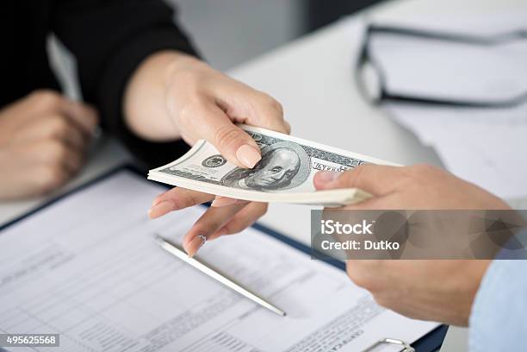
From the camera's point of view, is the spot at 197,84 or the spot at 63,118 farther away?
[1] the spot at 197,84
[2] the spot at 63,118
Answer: 2
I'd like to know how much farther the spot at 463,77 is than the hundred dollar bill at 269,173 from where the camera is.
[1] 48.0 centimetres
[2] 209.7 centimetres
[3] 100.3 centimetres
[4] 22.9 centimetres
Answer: 4
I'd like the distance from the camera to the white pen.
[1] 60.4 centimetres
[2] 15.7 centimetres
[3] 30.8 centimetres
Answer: 1
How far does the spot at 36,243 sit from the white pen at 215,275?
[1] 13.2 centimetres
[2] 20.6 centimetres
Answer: 1
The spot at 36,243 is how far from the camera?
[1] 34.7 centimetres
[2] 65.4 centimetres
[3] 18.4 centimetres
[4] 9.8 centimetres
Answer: 2
